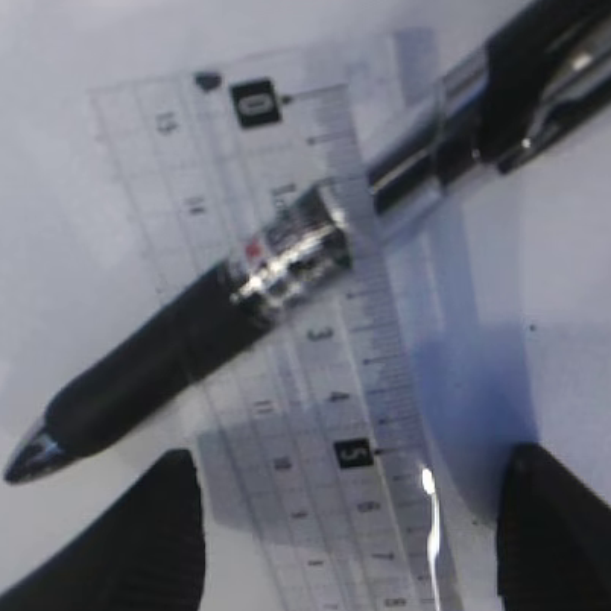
If you compare the pen and the ruler, the one nearest the gripper jaws is the ruler.
